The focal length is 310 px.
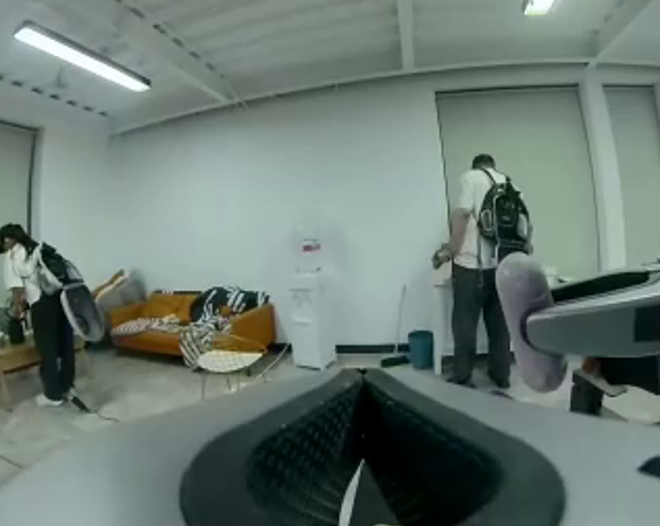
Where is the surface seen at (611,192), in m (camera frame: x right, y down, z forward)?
(2.765, -0.622, 2.355)

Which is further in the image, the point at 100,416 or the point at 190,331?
the point at 190,331

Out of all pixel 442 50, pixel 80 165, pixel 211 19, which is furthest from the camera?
pixel 80 165

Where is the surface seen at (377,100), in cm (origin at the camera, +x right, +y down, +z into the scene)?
(46.9, -163.5, 286.8)

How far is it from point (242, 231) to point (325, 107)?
5.299ft

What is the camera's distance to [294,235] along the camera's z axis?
292.1 centimetres

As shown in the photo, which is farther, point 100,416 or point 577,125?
point 577,125

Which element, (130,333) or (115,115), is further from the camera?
(115,115)

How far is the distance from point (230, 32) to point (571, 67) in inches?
132.45

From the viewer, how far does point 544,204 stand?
105.18 inches

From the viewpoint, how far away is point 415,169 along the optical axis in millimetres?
2848

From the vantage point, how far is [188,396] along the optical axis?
2.470 meters

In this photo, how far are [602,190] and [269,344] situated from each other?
3.775 m

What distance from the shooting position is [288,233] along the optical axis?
3249 millimetres

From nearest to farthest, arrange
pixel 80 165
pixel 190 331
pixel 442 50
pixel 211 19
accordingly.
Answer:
1. pixel 211 19
2. pixel 442 50
3. pixel 190 331
4. pixel 80 165

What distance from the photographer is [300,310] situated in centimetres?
287.0

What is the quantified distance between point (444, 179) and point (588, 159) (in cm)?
159.8

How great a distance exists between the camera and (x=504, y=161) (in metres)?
2.721

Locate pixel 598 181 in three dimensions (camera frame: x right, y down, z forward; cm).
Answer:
(268.9, -74.5, 243.5)

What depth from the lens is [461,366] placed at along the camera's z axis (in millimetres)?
2169

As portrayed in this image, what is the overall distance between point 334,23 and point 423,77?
1.101 m

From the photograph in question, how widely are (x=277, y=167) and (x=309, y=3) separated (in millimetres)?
1664

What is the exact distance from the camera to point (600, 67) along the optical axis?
7.205 ft
